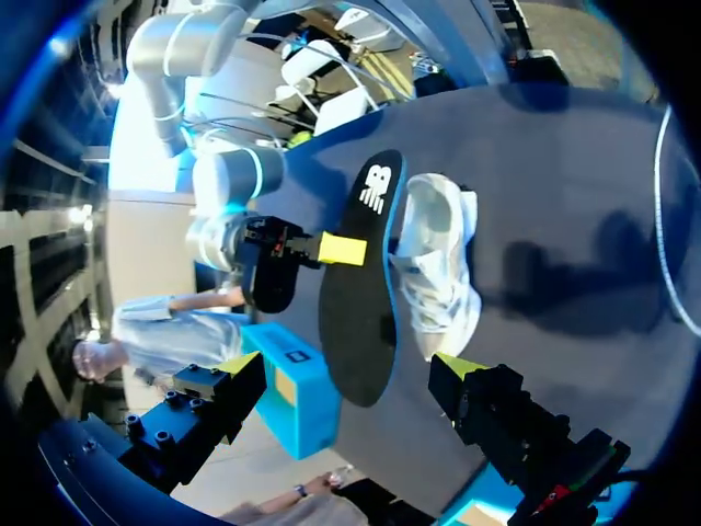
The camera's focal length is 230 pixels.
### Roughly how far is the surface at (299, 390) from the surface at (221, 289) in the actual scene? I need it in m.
Just about 1.462 metres.

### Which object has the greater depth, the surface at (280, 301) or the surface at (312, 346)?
It's the surface at (312, 346).

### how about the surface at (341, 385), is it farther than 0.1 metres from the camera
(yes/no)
yes

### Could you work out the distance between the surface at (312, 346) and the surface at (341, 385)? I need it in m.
About 0.448 metres, straight-line.

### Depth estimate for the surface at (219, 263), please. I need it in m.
0.302 metres, roughly.

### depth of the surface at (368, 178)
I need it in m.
Roughly 0.225 metres.

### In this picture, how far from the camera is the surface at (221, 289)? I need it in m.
1.613 metres from the camera.

